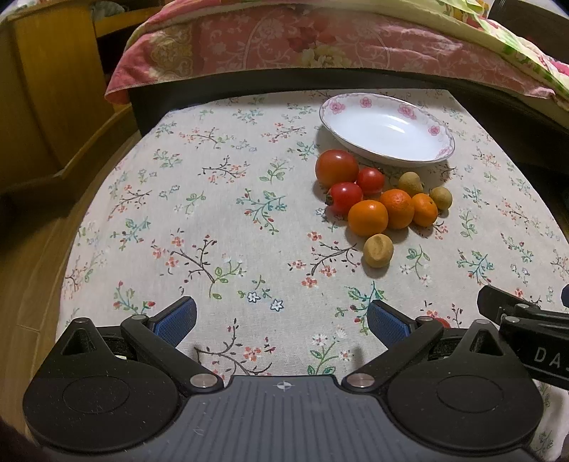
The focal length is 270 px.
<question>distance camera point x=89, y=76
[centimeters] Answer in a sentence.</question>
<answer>Point x=89, y=76 sits 55.7cm from the camera.</answer>
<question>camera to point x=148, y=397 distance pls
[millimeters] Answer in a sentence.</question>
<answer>The estimated depth of point x=148, y=397 from the camera is 49mm.</answer>
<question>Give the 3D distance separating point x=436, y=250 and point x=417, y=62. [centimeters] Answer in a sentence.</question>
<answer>In the real scene, point x=436, y=250 and point x=417, y=62 are separated by 37.3cm, point to point.</answer>
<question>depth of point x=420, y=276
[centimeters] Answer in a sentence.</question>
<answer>In camera coordinates, point x=420, y=276 has a depth of 20.3cm.</answer>
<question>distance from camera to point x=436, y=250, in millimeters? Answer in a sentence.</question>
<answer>Point x=436, y=250 is at a depth of 219mm.</answer>
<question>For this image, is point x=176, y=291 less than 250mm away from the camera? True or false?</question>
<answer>True</answer>
